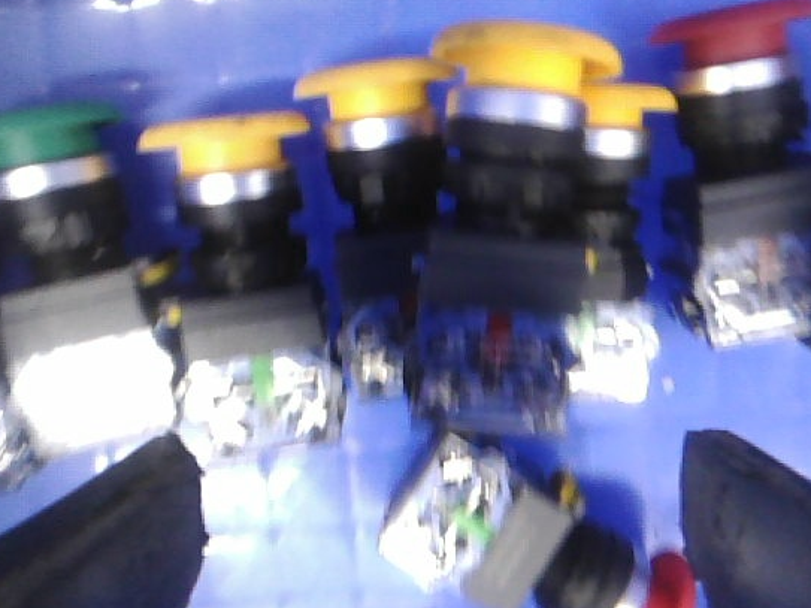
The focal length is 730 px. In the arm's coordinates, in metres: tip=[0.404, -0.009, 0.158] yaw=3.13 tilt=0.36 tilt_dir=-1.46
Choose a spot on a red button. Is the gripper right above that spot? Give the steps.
Red button: at (740, 33)
Where the gripper would land: (440, 450)
Error right in the image ≈ 0.063 m
Error up in the image ≈ 0.099 m
Image right, in the arm's axes = (cos(yaw), sin(yaw)) = (cos(3.13), sin(3.13)) = (-1.000, 0.012)
Image up, in the arm's axes = (-sin(yaw), cos(yaw)) = (-0.012, -1.000)
Move = error right × image right + error up × image up = 0.063 × (-1.000, 0.012) + 0.099 × (-0.012, -1.000) = (-0.064, -0.098) m
Goal = tip + move = (0.404, -0.009) + (-0.064, -0.098) = (0.340, -0.107) m
Distance to move = √((-0.064)² + (-0.098)²) = 0.117 m
Lined up (within 0.02 m)? 0.117 ≥ 0.02, so no
